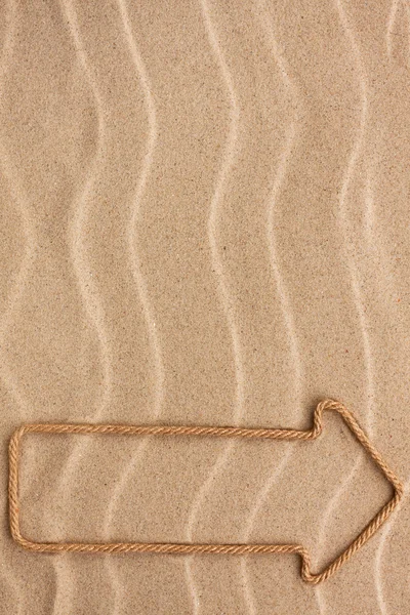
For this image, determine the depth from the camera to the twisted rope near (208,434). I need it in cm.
74
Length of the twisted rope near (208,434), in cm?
30
